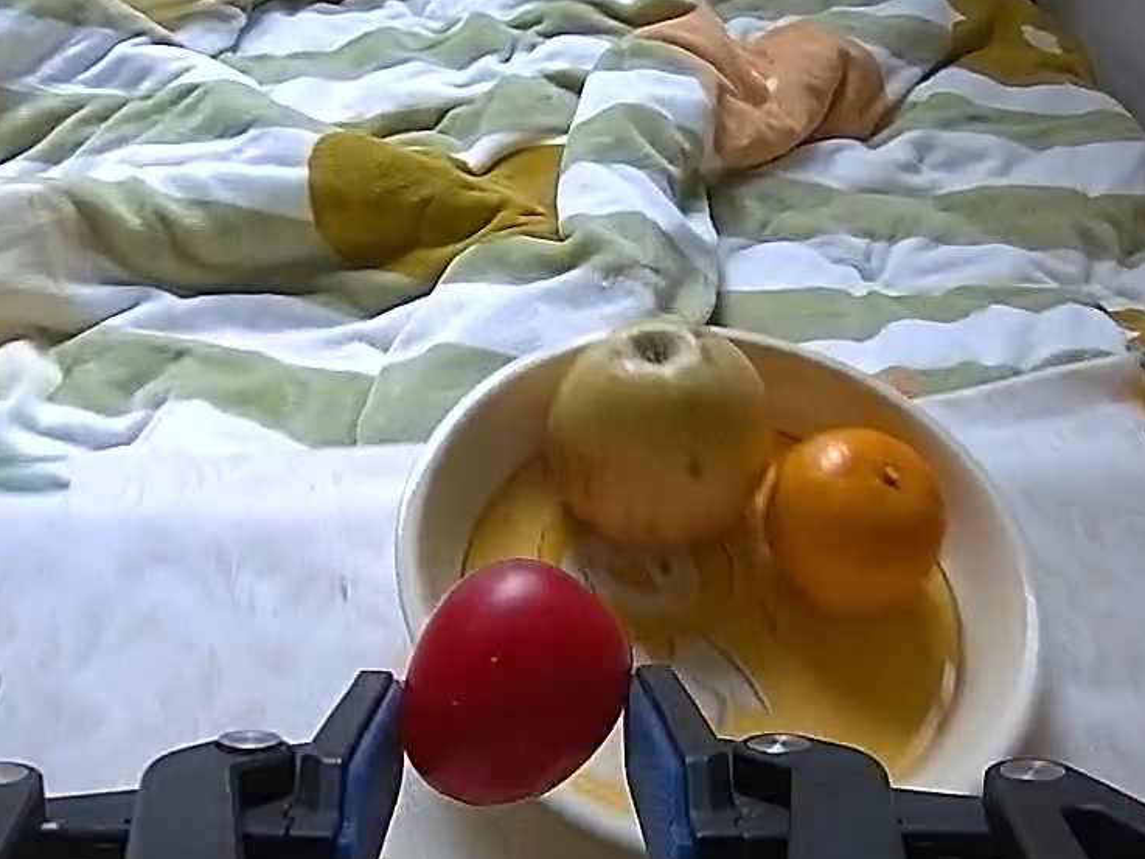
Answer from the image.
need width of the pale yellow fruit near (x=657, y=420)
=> About 2.7 inches
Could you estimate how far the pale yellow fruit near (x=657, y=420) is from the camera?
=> About 13.1 inches
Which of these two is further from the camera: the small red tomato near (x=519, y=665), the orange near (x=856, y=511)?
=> The orange
